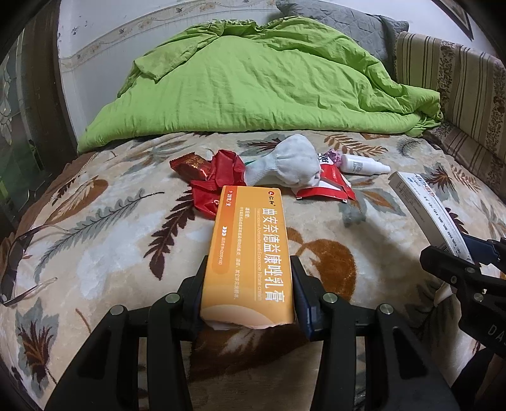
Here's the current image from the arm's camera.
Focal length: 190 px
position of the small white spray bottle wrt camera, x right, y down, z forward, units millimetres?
(169, -71, 261)
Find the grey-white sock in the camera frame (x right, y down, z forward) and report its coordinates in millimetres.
(40, -54, 207)
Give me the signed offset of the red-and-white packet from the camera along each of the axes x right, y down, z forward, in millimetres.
(96, -29, 227)
